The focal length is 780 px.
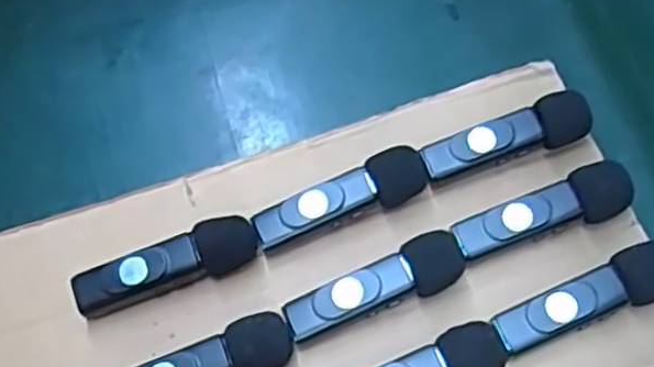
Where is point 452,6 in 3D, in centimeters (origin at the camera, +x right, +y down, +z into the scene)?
(5.3, -7.4, 32.6)

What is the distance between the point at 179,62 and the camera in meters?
0.324

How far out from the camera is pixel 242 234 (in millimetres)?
274

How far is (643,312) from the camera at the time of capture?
0.260m

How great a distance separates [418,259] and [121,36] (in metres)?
0.162

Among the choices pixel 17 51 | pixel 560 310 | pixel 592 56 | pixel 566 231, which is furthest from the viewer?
pixel 17 51

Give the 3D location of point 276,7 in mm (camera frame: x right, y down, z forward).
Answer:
(-22, -76, 335)

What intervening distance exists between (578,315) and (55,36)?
24.3 cm

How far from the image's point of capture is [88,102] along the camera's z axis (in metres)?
0.323

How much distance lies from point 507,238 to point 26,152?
0.629 feet

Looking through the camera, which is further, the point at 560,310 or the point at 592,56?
the point at 592,56

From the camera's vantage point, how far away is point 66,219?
0.295m

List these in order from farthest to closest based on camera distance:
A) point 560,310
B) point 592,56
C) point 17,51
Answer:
point 17,51 > point 592,56 > point 560,310

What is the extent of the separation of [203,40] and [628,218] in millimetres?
183

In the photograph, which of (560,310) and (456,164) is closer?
(560,310)

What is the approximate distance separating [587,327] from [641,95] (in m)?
0.097

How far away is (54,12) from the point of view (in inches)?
13.59

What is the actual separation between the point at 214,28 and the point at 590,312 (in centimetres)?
18.9

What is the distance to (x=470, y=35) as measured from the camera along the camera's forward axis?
318mm

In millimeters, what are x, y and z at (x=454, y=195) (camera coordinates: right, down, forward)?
(48, 4, 289)

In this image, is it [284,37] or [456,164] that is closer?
[456,164]

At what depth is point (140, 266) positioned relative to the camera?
0.268m

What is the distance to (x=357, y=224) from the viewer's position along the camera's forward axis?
0.936ft
